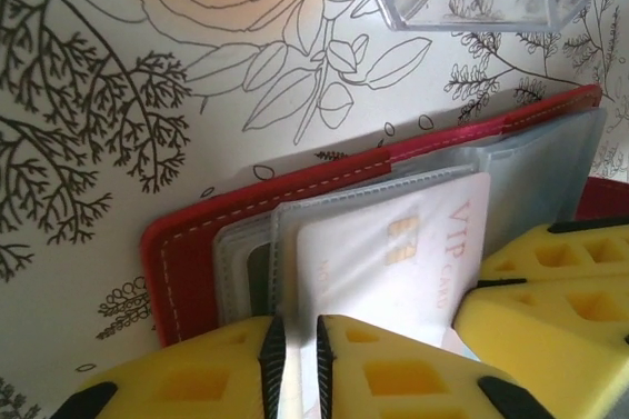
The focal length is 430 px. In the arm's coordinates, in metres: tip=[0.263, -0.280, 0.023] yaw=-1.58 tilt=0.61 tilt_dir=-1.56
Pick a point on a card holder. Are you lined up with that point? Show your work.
Card holder: at (177, 243)
Where the gripper would land if lowered straight down: (296, 333)
Offset right in the image ≈ -0.020 m
Offset up in the image ≈ 0.026 m
Image right, in the arm's axes = (cos(yaw), sin(yaw)) = (cos(-1.58), sin(-1.58)) = (-0.009, -1.000)
Image up, in the arm's axes = (-sin(yaw), cos(yaw)) = (1.000, -0.009)
Move = offset right × image right + offset up × image up = -0.020 × (-0.009, -1.000) + 0.026 × (1.000, -0.009) = (0.026, 0.020) m
Goal = tip + move = (0.263, -0.280) + (0.026, 0.020) = (0.289, -0.260) m
Distance to move = √(0.026² + 0.020²) = 0.033 m
Lined up (within 0.02 m)? 0.033 ≥ 0.02, so no
